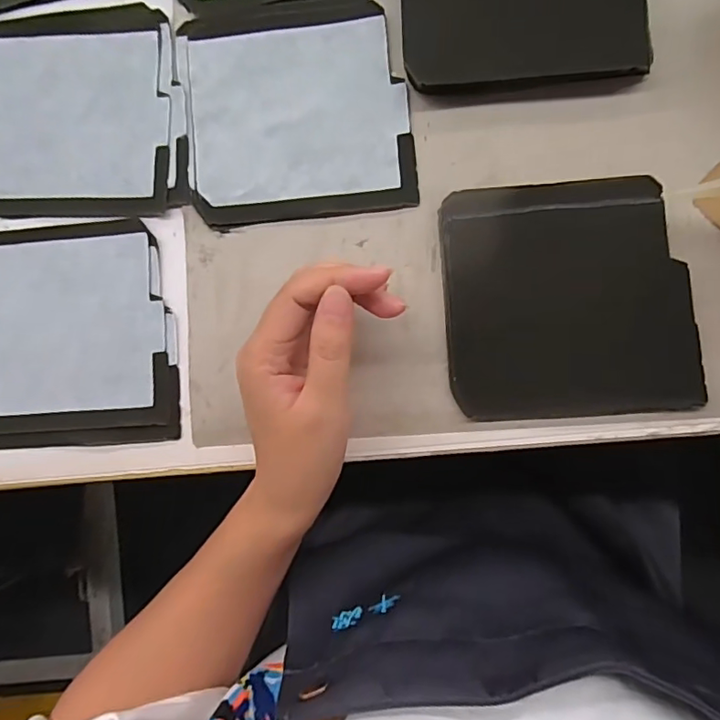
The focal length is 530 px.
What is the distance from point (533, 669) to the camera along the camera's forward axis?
247 mm

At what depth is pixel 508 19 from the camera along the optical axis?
0.29m

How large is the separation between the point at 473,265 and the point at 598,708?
0.22m

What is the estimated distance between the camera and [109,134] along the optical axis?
0.33m

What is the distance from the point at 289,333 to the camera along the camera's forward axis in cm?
25.7

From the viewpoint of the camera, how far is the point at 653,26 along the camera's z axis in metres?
0.28

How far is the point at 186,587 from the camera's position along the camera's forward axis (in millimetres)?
334

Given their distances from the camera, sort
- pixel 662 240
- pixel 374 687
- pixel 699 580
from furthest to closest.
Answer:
pixel 699 580 > pixel 662 240 > pixel 374 687

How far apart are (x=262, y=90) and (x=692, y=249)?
0.27m

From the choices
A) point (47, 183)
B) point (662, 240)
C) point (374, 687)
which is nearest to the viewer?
point (374, 687)

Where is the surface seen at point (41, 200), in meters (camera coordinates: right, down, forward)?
(-0.203, -0.104, 0.342)

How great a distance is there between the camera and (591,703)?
25.0cm

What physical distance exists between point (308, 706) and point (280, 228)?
0.24 m

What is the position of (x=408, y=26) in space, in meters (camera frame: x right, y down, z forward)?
(0.029, -0.196, 0.287)

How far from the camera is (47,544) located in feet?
3.36

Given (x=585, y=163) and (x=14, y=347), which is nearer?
(x=585, y=163)

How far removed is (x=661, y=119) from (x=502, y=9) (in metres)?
0.11

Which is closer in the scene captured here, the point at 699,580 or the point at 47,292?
the point at 47,292

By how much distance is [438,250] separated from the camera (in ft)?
1.02

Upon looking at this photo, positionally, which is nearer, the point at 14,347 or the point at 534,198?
the point at 534,198

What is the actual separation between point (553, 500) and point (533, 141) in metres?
0.29

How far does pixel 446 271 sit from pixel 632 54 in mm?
162

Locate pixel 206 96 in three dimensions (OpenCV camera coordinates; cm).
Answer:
(-9.6, -16.7, 32.1)
